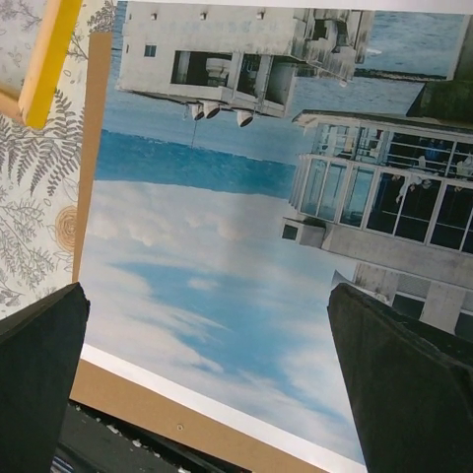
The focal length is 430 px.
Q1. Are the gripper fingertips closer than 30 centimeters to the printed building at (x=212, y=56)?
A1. yes

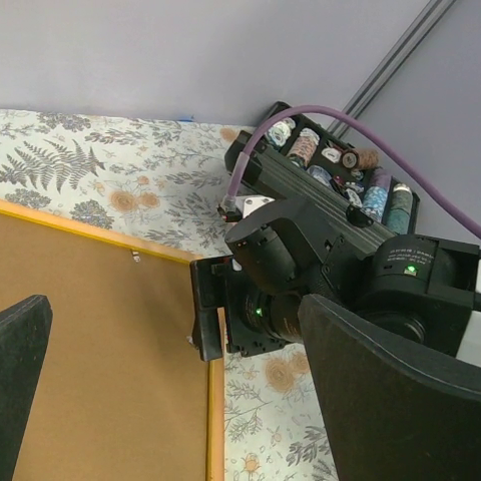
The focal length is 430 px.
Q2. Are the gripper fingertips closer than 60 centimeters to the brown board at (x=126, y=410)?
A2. yes

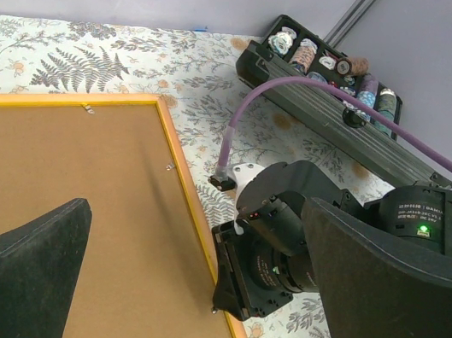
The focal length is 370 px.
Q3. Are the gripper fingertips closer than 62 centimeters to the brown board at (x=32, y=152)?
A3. yes

